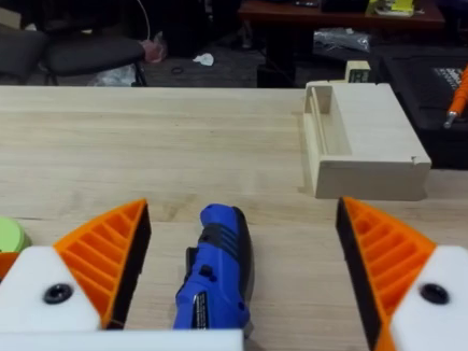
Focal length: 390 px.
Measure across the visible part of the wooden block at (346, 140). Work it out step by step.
Real size ≈ 13.6 cm
Opposite edges: (306, 139), (420, 142)
Size in the image = √((420 − 306)² + (142 − 139)²) = 114 px
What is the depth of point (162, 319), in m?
0.319
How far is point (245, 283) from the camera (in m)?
0.317
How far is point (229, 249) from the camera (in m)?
0.328
